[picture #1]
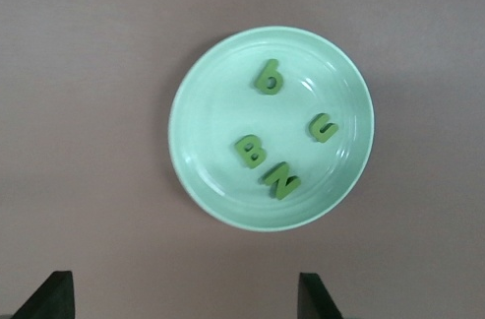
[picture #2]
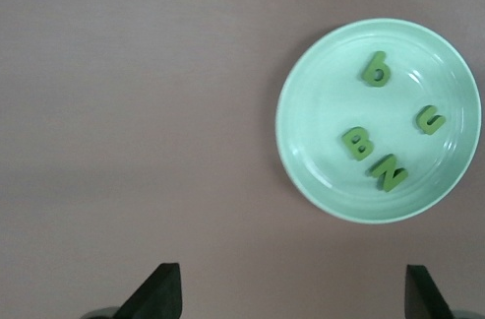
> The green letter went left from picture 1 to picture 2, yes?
no
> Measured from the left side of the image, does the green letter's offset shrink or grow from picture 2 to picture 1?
shrink
